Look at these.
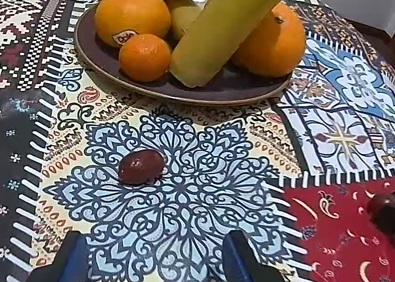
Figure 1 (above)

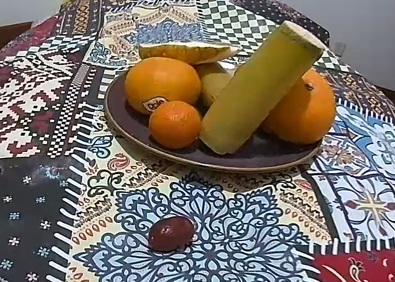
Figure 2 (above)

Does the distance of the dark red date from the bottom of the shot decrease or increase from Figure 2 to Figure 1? Increase
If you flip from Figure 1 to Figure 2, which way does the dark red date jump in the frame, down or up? Down
